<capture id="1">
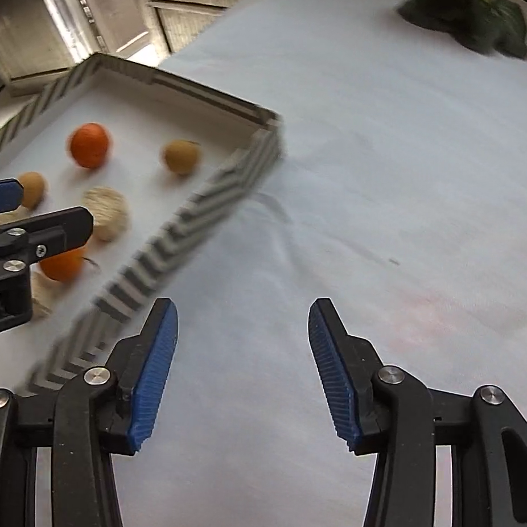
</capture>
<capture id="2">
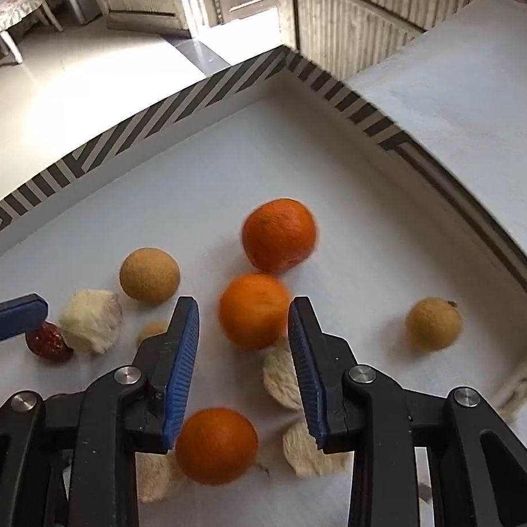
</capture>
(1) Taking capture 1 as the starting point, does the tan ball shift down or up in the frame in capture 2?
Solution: Down
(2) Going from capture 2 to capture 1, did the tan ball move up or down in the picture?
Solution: Up
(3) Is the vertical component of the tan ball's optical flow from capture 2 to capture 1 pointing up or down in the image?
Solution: Up
